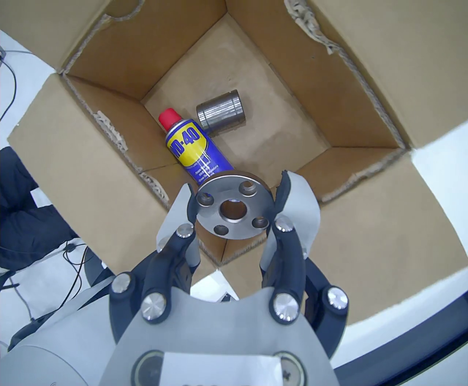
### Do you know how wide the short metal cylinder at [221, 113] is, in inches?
2.9 in.

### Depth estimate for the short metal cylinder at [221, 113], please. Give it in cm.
27.3 cm.

